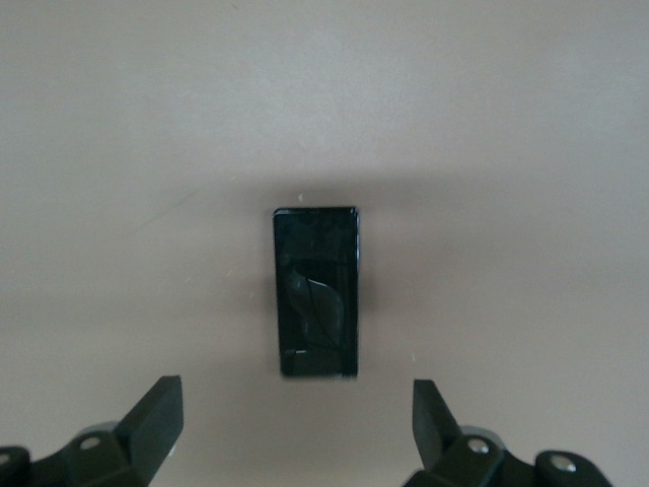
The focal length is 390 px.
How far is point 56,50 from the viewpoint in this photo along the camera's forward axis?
0.300 metres

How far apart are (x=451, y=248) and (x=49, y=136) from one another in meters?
0.348

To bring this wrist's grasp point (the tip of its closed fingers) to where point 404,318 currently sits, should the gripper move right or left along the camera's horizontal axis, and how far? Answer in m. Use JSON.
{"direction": "right", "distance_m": 0.081}

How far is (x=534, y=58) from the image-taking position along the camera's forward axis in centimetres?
30.9

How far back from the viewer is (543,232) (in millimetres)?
343

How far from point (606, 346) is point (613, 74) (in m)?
0.244

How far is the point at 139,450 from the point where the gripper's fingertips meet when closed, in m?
0.066

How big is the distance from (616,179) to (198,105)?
356mm

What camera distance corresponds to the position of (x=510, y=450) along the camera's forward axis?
15.57 inches

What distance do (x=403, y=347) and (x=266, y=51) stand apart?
0.281 meters

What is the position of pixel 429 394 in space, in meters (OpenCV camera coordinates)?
(0.034, 0.050, 0.131)

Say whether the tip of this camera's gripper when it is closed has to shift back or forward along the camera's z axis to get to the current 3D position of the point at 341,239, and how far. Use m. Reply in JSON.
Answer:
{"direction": "forward", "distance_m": 0.168}

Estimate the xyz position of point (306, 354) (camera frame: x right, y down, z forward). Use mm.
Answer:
(-19, 100, 358)

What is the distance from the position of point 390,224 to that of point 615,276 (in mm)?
213

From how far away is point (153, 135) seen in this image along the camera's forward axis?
1.038 ft

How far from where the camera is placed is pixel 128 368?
36.4 cm

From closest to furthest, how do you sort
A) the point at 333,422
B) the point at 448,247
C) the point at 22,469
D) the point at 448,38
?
the point at 22,469
the point at 448,38
the point at 448,247
the point at 333,422

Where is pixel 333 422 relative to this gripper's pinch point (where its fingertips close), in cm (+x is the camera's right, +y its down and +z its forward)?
(1.7, 11.4, 22.0)

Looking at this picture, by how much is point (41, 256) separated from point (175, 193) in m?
0.133

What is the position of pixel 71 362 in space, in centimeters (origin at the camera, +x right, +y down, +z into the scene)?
(-23.8, 10.9, 36.1)

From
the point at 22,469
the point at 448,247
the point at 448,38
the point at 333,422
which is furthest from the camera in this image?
the point at 333,422

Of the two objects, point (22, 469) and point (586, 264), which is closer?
point (22, 469)

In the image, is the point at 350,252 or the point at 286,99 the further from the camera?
the point at 350,252

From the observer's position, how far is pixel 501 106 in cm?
31.7

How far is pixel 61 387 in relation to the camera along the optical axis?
36.7 centimetres

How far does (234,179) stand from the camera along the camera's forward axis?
1.072ft
